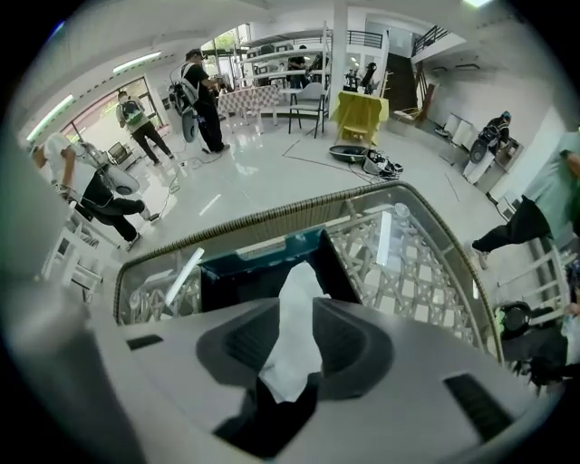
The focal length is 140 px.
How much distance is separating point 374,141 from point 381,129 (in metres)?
1.10

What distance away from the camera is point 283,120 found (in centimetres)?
238.5

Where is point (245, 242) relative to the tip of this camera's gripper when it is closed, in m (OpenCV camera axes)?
(-0.070, -0.035, 0.094)

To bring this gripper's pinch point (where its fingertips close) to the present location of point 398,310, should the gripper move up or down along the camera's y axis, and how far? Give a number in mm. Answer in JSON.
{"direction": "down", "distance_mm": 45}

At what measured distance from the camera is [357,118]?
150.0cm

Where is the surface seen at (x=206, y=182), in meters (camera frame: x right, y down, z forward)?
(-1.009, -0.538, 1.327)

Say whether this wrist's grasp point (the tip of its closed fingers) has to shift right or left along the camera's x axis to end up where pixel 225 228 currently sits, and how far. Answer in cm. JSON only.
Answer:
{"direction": "left", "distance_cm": 9.4}

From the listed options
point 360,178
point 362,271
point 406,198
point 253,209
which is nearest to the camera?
point 362,271

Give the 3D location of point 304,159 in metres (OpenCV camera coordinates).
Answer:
(0.094, -0.809, 1.461)

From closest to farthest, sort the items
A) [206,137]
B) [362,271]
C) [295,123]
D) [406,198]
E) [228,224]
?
[362,271] < [228,224] < [406,198] < [206,137] < [295,123]

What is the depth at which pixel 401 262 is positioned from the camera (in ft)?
0.53

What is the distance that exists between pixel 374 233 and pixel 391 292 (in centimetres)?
8.6

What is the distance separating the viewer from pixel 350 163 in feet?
4.59

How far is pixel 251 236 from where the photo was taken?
0.649 ft

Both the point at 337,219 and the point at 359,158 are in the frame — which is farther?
the point at 359,158

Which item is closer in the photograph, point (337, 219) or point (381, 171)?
point (337, 219)

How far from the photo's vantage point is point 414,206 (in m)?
0.21

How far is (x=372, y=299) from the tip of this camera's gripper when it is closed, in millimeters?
108

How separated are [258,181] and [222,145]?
1.20 meters

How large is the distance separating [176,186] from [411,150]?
11.992 feet

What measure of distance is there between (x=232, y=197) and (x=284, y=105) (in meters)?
2.83

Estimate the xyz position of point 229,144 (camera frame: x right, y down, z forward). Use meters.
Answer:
(-1.067, -1.387, 1.861)

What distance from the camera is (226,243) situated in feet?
0.62

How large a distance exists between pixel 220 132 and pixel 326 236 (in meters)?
2.28

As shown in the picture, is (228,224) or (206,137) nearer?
(228,224)

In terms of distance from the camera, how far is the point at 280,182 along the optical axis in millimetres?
1245

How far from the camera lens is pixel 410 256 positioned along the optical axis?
0.17 meters
